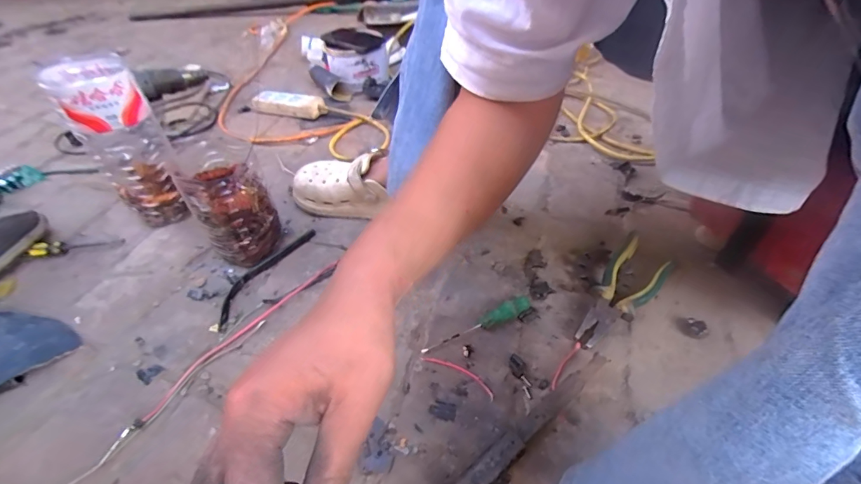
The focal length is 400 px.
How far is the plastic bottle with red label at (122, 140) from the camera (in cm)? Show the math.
Opposite edges: (68, 58), (178, 221)
Physical size parallel to the image plane ≈ 30.0 cm
Size in pixels = sqrt((178 - 68)^2 + (221 - 58)^2) = 197 px
Depth = focal length * physical size / size in pixels = 400 * 30.0 / 197 = 60.9 cm
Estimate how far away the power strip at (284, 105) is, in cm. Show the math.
Opposite edges: (251, 99), (328, 110)
Physical size parallel to the image plane ≈ 17.4 cm
Size in pixels = sqrt((328 - 251)^2 + (110 - 99)^2) = 78 px
Depth = focal length * physical size / size in pixels = 400 * 17.4 / 78 = 89.2 cm
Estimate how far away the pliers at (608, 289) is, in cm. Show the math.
Opposite edges: (634, 232), (583, 348)
Physical size parallel to the image plane ≈ 16.0 cm
Size in pixels = sqrt((634 - 583)^2 + (348 - 232)^2) = 127 px
Depth = focal length * physical size / size in pixels = 400 * 16.0 / 127 = 50.4 cm
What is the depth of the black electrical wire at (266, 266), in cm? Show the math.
Opposite edges: (313, 229), (217, 328)
Physical size parallel to the image plane ≈ 19.6 cm
Size in pixels = sqrt((313 - 217)^2 + (328 - 229)^2) = 138 px
Depth = focal length * physical size / size in pixels = 400 * 19.6 / 138 = 56.8 cm
